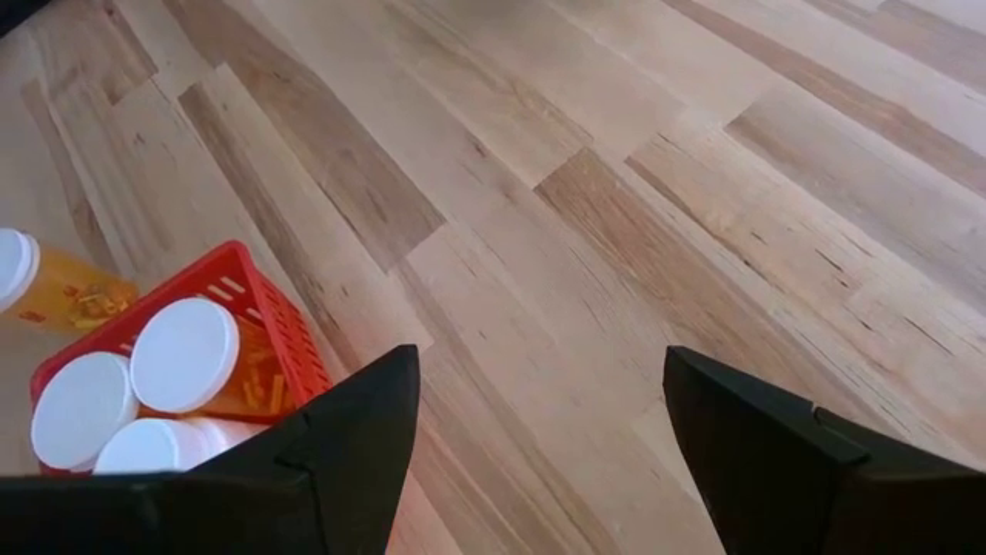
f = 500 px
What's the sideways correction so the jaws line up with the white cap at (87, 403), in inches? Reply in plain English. I'd say 6.9 inches left.
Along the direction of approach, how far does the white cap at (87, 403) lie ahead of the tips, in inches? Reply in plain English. It's 2.7 inches.
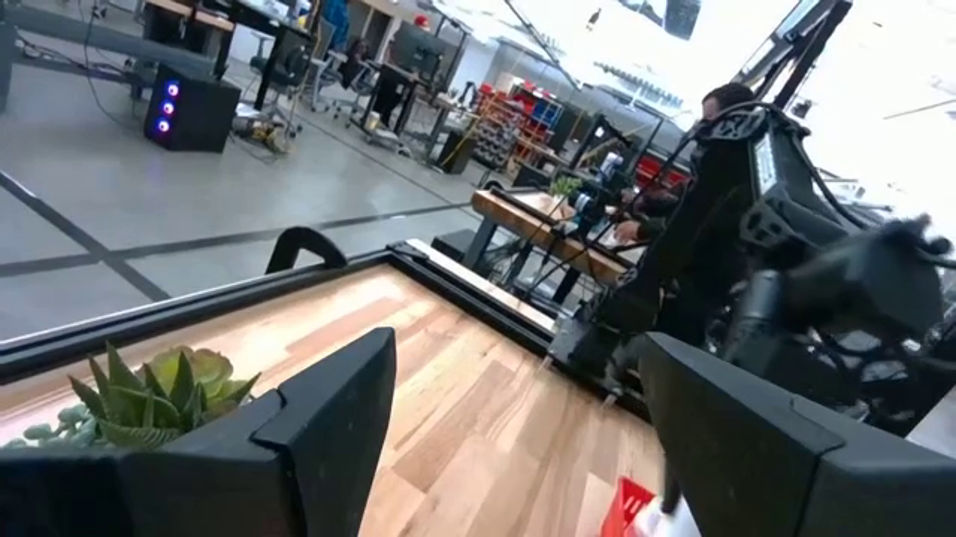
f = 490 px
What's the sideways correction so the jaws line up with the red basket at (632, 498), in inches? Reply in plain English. I'd say 5.1 inches right.
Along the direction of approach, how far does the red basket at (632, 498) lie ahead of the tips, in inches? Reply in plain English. It's 10.0 inches.
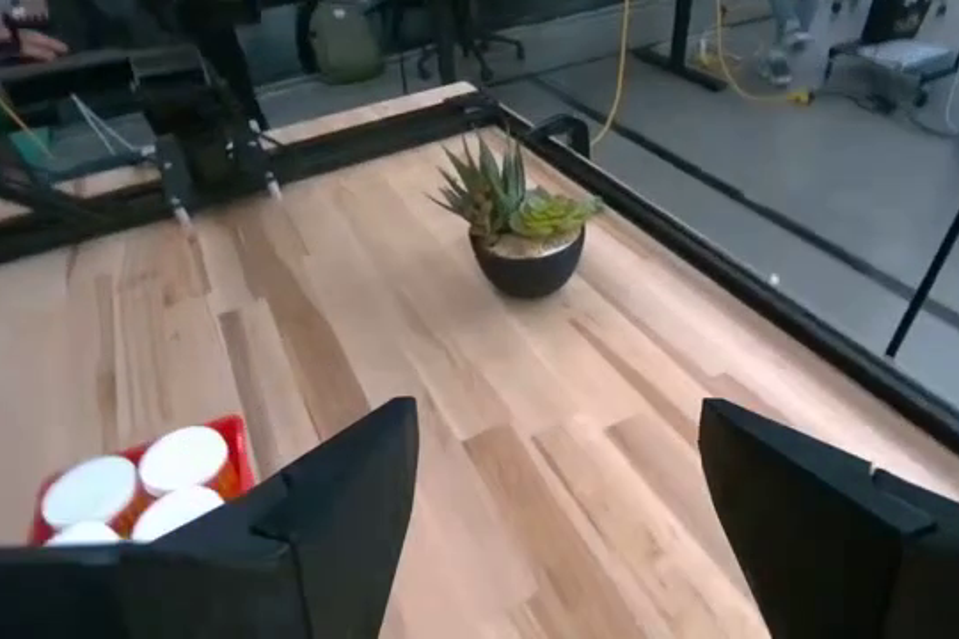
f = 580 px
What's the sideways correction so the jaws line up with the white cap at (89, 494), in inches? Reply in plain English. I'd say 9.6 inches left.
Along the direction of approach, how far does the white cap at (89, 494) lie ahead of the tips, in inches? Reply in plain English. It's 6.4 inches.
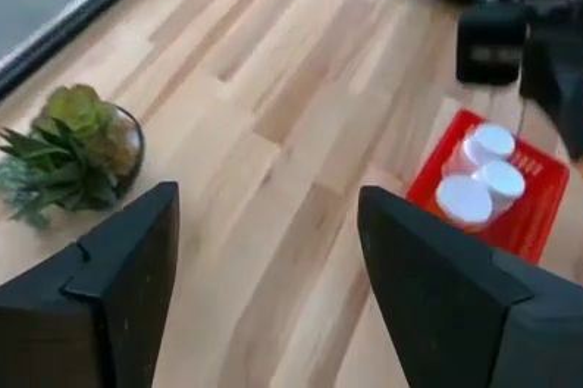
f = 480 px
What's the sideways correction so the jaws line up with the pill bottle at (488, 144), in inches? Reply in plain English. I'd say 8.8 inches right.
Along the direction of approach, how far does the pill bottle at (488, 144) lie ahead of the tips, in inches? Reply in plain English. It's 12.0 inches.
